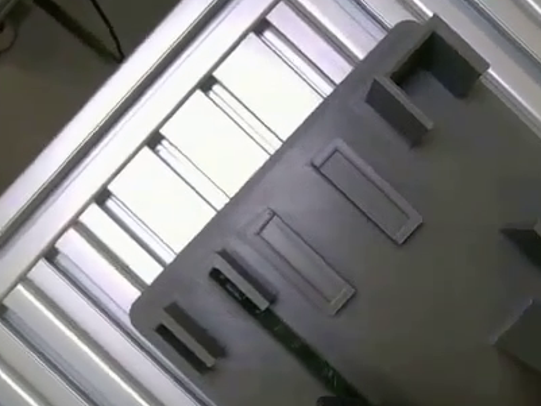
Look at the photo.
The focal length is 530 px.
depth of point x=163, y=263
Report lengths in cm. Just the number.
27.6
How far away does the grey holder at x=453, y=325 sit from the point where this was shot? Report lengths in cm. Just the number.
25.3
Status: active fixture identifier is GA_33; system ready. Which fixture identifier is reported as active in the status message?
GA_33
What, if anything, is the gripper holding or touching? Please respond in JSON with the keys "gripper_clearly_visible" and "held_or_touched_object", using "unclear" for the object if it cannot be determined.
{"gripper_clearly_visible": false, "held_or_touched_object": "unclear"}
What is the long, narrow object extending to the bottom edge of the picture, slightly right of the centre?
It is a thin, dark green and black strip that resembles a circuit board.
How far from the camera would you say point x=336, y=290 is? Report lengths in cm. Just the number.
25.0
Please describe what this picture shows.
The picture shows a grey plate with raised rectangular frames and upright holders, a dark green strip near one of the holders, and a silver metal framework with bright white areas behind the plate.
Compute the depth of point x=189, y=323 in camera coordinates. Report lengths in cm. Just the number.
25.4
